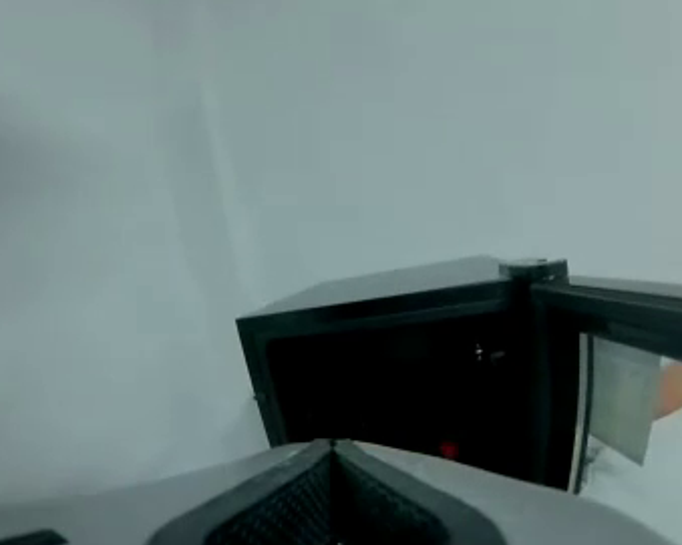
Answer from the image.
Next: the spot at pixel (x=236, y=292) or the spot at pixel (x=57, y=171), which is closer to the camera?
A. the spot at pixel (x=57, y=171)
B. the spot at pixel (x=236, y=292)
Answer: A
Which of the spot at pixel (x=125, y=163) and the spot at pixel (x=278, y=403) is the camera farther from?
A. the spot at pixel (x=278, y=403)
B. the spot at pixel (x=125, y=163)
Answer: B
Camera distance of the spot at pixel (x=224, y=282)?
A. 38.0 inches
B. 27.1 inches
C. 74.5 inches
D. 53.2 inches
Answer: B
Work out how far the spot at pixel (x=423, y=175) is from the camera's viewpoint.
A. 4.8 inches
B. 10.6 inches
C. 50.9 inches
D. 23.2 inches
Answer: D
Measure the straight-line distance from the spot at pixel (x=278, y=403) to the spot at pixel (x=236, y=292).
A. 14.6 inches
B. 32.1 inches
Answer: A
